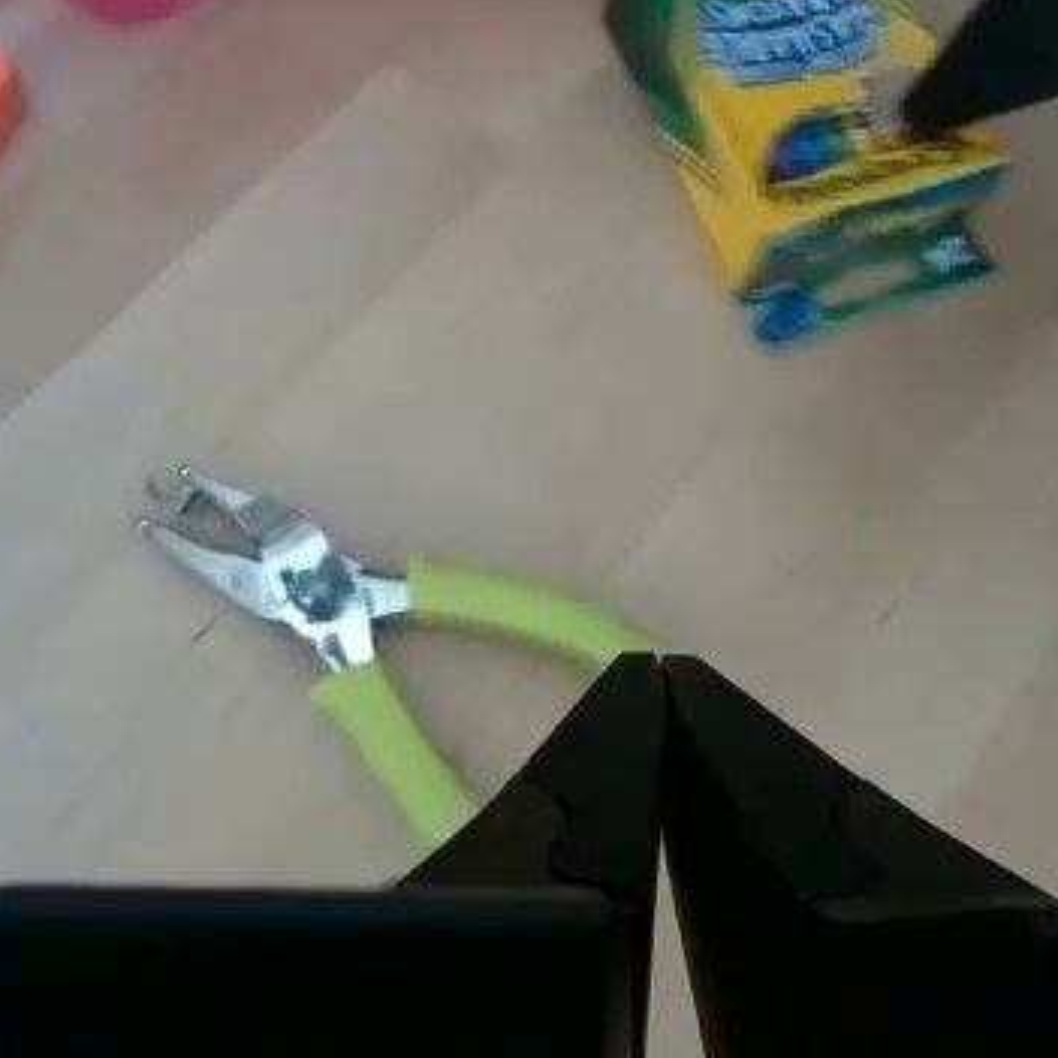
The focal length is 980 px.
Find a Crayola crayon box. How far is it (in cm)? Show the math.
Location: (776, 58)
Edge pixels: (683, 178), (924, 67)
Size in pixels = √((924 - 683)² + (178 - 67)²) = 265 px
True size ≈ 6.6 cm
Depth = focal length × true size / size in pixels = 980 × 6.6 / 265 = 24.4 cm
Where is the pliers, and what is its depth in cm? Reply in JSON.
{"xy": [299, 586], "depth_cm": 21.8}
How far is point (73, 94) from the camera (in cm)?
26.5
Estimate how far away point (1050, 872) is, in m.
0.224
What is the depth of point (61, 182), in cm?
25.7
